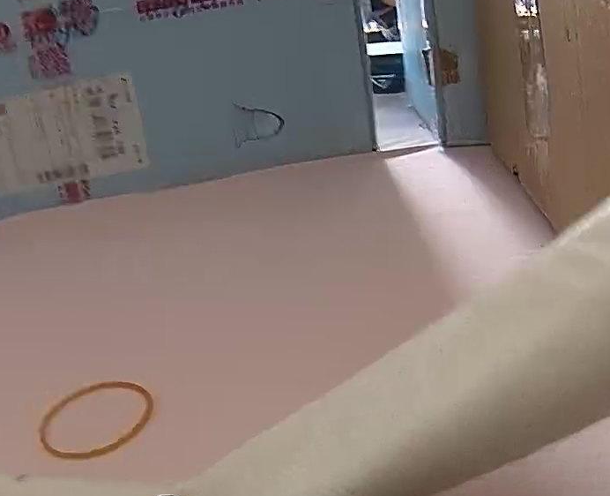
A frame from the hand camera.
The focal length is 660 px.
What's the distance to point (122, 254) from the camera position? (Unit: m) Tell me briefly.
Point (122, 254) lies at roughly 0.373m from the camera.

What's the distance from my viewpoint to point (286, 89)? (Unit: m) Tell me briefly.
Looking through the camera, point (286, 89) is about 0.467m away.

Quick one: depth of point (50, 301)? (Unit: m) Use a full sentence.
The distance from the camera to point (50, 301) comes out to 0.326m.

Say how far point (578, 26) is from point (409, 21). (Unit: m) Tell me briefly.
Taking depth into account, point (578, 26) and point (409, 21) are 0.300m apart.

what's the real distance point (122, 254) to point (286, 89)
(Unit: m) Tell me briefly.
As the crow flies, point (122, 254) to point (286, 89) is 0.177m.

